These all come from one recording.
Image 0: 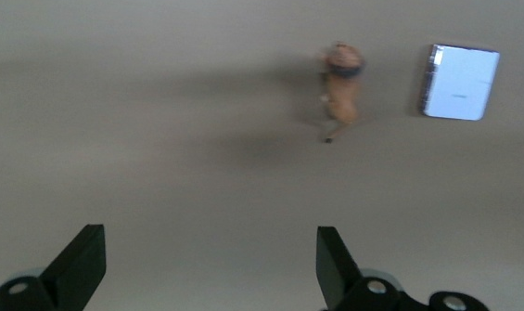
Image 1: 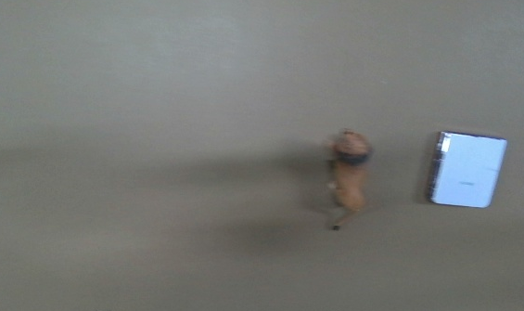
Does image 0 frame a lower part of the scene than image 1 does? Yes
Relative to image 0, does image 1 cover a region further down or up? Up
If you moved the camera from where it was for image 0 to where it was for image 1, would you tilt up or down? Up
